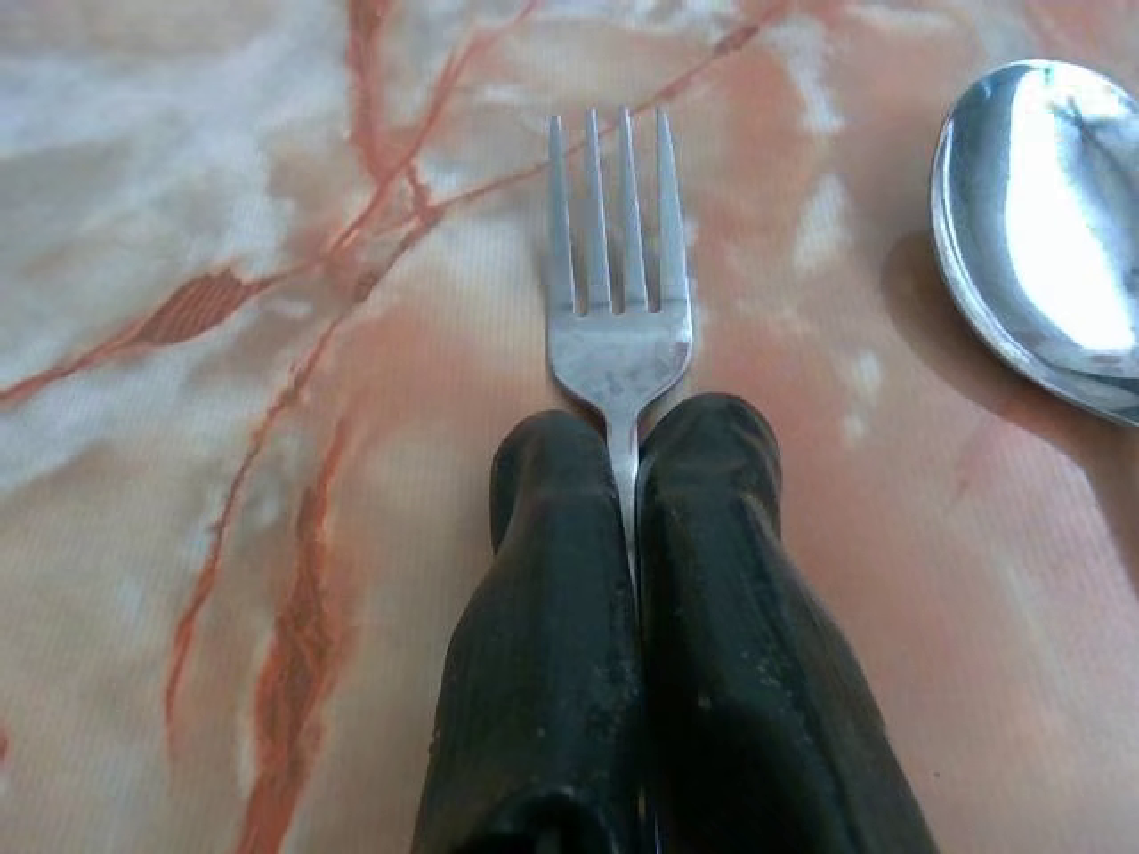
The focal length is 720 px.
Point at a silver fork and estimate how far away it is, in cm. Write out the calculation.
Pixel: (614, 360)
Edge pixels: (549, 354), (689, 354)
Size in pixels = 689 - 549 = 140 px
True size ≈ 2.3 cm
Depth = focal length · true size / size in pixels = 720 · 2.3 / 140 = 11.8 cm
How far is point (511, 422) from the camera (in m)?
0.114
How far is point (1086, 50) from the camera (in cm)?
14.4
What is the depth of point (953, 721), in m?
0.087
